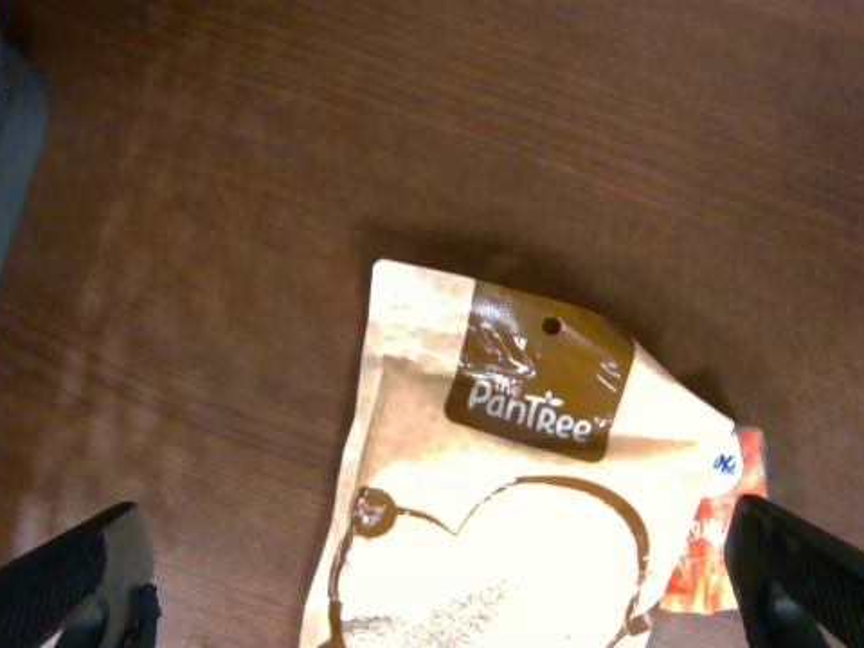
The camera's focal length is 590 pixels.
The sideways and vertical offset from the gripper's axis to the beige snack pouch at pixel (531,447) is 4 centimetres to the right and 8 centimetres down.
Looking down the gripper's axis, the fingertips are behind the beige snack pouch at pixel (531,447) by 13 centimetres.
